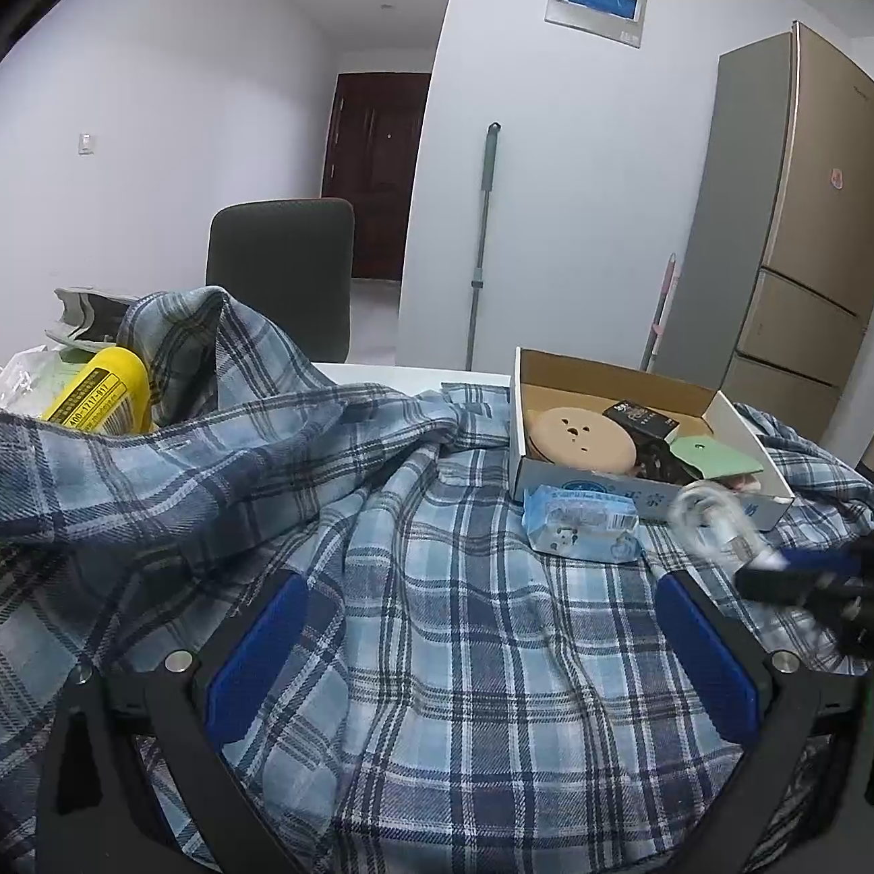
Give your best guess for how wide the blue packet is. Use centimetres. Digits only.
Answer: 4.4
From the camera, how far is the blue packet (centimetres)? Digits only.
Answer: 25.1
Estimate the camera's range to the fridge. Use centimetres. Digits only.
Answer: 84.2
